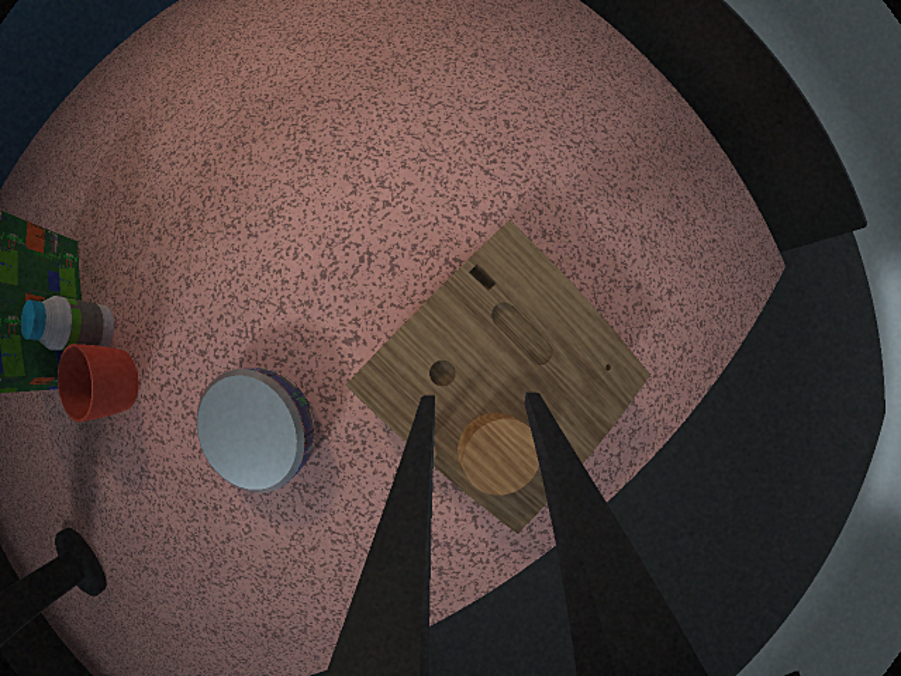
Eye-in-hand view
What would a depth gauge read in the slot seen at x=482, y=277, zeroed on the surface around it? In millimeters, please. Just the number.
10
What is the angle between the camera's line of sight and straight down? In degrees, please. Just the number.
7
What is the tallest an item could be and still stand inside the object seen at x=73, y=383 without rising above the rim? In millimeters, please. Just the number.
57
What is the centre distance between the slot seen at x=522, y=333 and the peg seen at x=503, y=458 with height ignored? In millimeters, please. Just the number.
69
